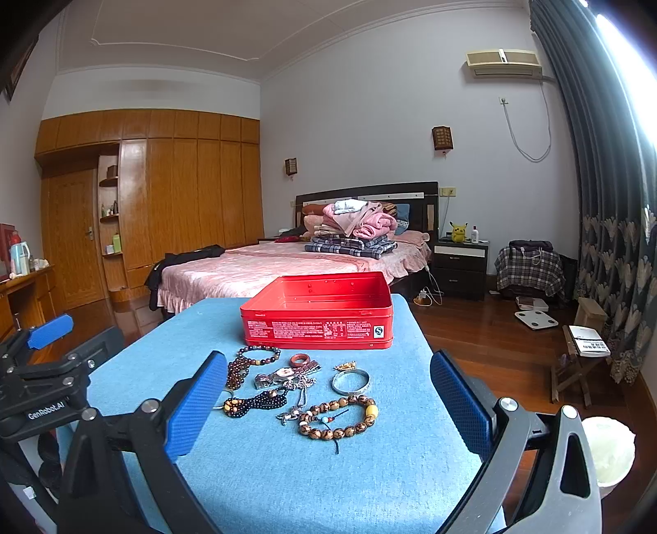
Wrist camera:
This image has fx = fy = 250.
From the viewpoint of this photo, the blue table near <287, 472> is 16.8 cm away.
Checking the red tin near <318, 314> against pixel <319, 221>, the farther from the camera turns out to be pixel <319, 221>.
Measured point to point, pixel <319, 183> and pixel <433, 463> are 331.0 cm apart.
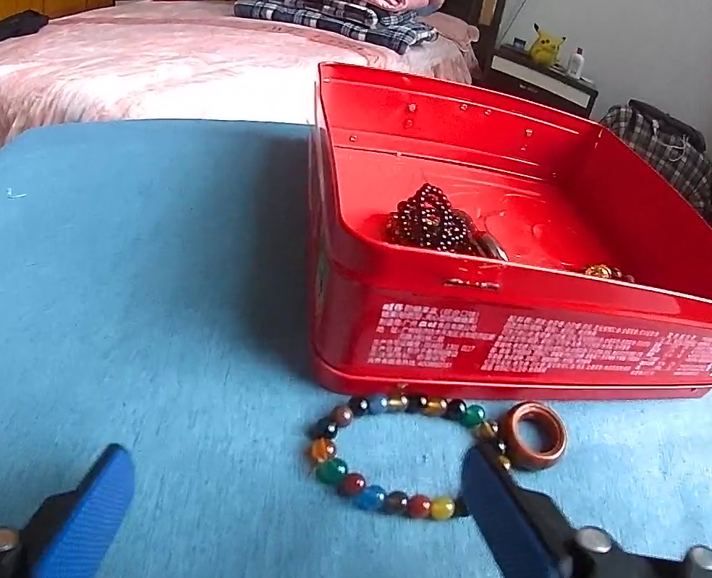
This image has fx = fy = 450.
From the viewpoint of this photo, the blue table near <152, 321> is 17.0 cm away.
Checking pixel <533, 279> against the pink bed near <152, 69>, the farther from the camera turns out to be the pink bed near <152, 69>.
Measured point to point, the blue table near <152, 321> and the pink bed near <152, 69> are 63.2 cm apart.
